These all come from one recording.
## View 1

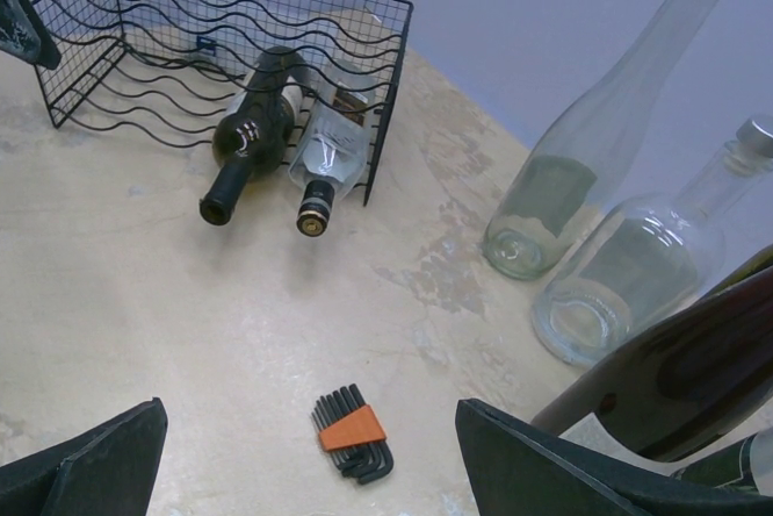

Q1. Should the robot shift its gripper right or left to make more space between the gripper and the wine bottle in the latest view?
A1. right

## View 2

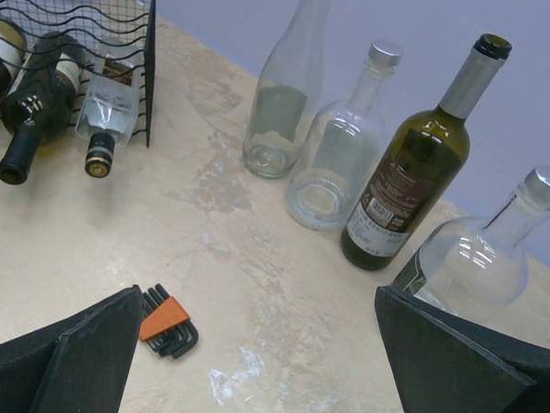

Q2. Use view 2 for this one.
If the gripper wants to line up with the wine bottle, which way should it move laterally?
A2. right

